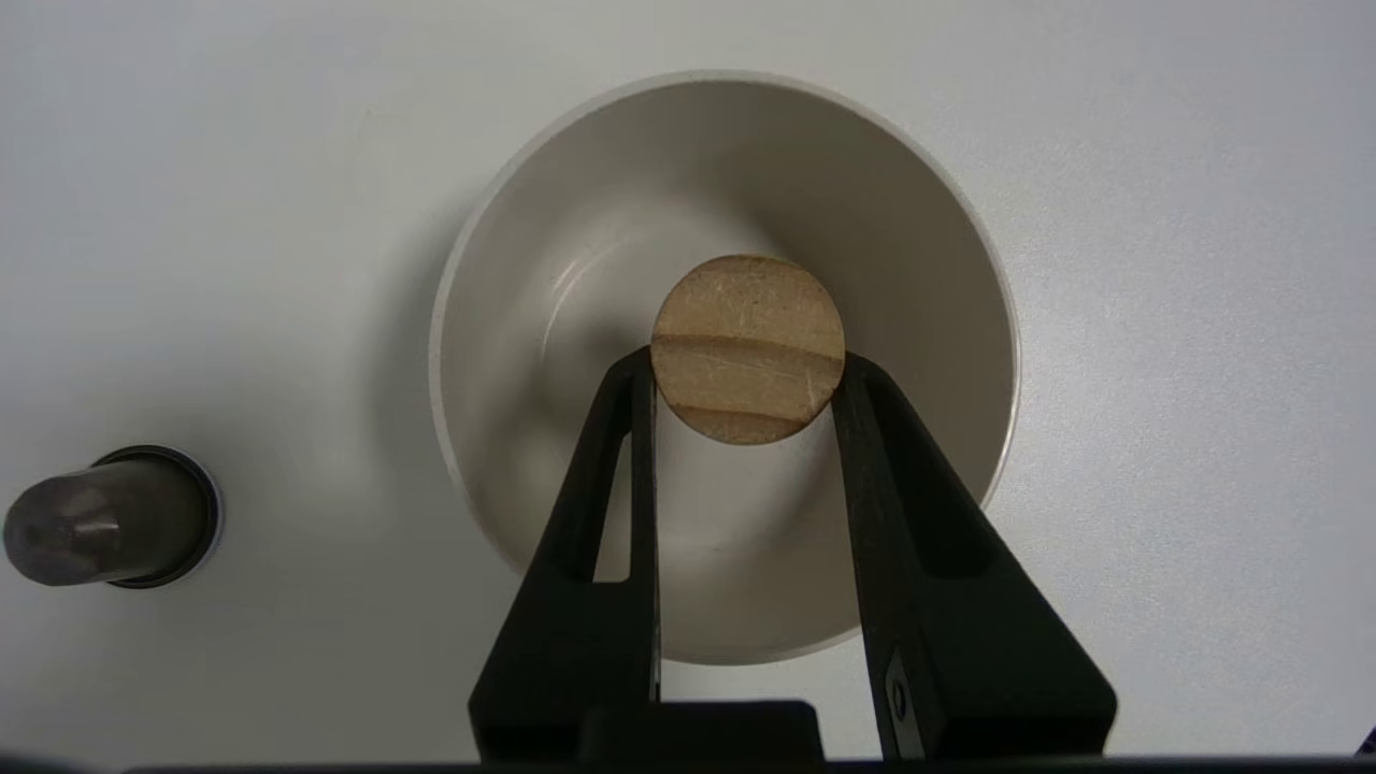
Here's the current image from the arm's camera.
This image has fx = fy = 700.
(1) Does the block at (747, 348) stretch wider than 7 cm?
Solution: nope
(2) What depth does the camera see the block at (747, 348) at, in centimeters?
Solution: 11.8 cm
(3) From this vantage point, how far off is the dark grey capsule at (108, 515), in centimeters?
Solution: 15.5 cm
